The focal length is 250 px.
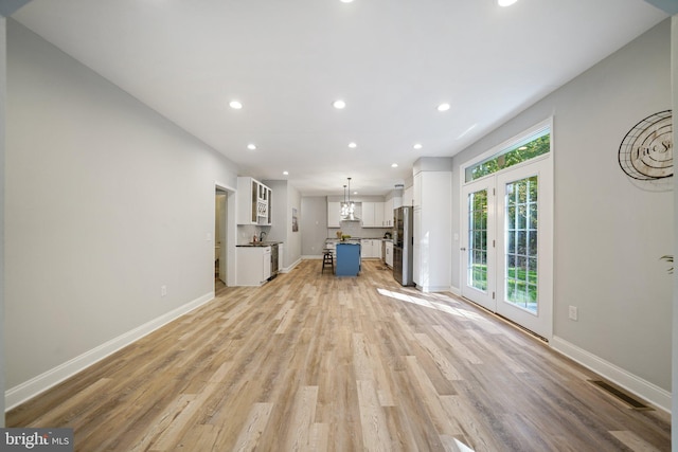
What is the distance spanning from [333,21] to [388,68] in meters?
0.69

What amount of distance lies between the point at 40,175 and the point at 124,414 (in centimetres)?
182

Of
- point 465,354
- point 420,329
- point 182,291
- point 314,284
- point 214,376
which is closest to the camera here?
point 214,376

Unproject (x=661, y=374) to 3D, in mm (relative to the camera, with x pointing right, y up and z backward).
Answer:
(2210, -1016, -1717)

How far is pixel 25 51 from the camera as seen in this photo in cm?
180

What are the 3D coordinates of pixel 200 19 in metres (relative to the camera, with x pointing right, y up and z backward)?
(-0.96, 1.43, -1.74)

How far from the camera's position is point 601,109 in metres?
2.16

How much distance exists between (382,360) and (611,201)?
2343 millimetres

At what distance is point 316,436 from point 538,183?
3.24 metres

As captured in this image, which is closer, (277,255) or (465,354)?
(465,354)

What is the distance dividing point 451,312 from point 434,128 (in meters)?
2.69

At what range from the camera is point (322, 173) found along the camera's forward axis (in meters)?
6.41

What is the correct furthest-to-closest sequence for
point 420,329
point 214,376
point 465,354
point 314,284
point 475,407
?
point 314,284 > point 420,329 > point 465,354 > point 214,376 > point 475,407

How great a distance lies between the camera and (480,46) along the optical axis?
1979 mm

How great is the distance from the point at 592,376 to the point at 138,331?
4.37 m

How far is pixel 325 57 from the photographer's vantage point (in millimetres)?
2121

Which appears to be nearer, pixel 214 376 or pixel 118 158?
pixel 214 376

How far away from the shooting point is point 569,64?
7.19 feet

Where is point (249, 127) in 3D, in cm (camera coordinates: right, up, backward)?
(-127, 139, -354)

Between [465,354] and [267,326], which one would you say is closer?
[465,354]

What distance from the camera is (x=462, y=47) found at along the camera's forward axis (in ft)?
6.54

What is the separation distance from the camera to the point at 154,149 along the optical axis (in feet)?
9.97

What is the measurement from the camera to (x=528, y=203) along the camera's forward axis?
3.02 meters
